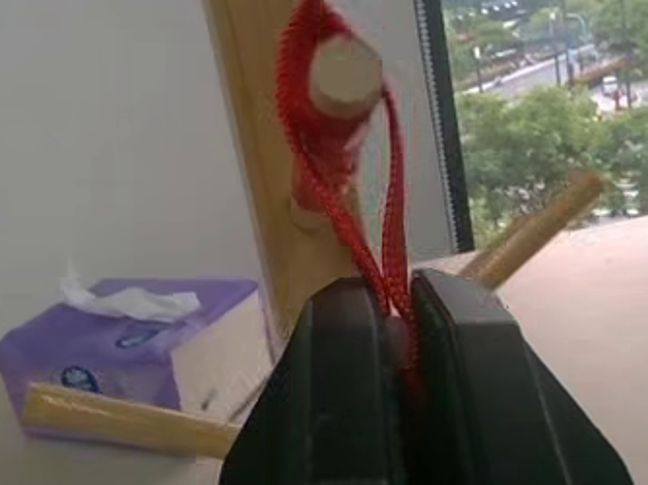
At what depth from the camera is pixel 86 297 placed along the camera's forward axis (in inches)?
16.58

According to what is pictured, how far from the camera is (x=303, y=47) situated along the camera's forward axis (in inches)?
3.93

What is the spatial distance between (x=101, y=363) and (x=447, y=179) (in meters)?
0.418

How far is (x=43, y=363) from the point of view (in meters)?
0.415

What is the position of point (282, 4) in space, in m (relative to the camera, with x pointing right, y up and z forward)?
(-0.007, 0.040, 0.130)

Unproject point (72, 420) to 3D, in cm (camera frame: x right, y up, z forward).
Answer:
(-4.4, -3.1, 13.4)

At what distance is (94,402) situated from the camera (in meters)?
0.137

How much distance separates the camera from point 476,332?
0.249 ft

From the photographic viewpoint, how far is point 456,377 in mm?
71

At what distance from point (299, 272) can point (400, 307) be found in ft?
0.145

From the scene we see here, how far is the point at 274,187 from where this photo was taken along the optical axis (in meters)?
0.131

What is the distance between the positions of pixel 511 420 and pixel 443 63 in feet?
2.194

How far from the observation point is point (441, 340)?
7.7 cm

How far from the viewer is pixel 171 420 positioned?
141mm

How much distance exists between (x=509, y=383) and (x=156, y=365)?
0.331m

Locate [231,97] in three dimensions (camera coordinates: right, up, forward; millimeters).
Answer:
(-17, 26, 138)
